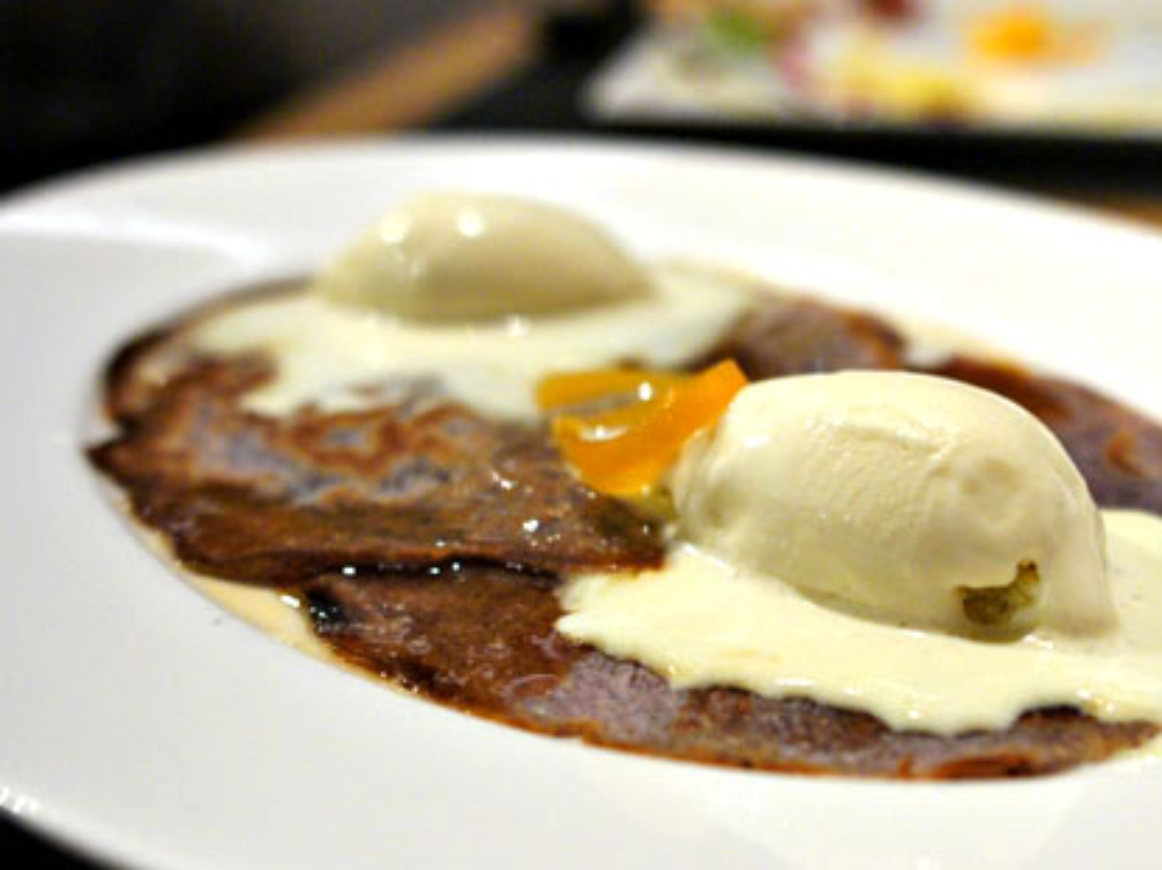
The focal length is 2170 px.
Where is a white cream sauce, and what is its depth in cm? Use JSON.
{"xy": [942, 669], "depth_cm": 27.8}
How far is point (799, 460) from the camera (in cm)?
29.8
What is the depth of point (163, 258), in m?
0.419
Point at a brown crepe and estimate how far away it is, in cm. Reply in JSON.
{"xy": [511, 518], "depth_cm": 31.7}
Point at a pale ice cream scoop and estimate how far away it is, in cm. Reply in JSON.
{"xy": [903, 502], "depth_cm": 29.1}
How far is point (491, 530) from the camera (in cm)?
31.5
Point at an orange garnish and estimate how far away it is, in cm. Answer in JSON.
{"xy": [639, 426], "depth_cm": 31.7}
